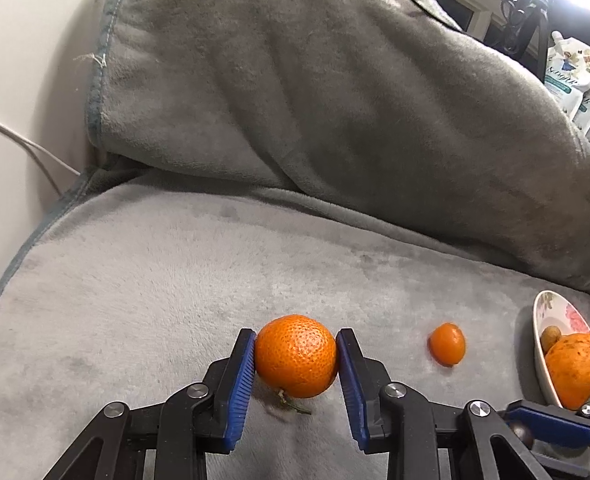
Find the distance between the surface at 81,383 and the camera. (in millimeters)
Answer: 98 mm
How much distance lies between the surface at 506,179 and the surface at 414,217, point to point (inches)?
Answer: 3.9 in
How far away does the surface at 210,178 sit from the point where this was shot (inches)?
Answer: 9.0 in
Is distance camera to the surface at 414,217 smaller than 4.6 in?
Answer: Nope
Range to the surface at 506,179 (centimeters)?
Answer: 20.1 cm
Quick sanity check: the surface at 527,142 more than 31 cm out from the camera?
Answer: Nope
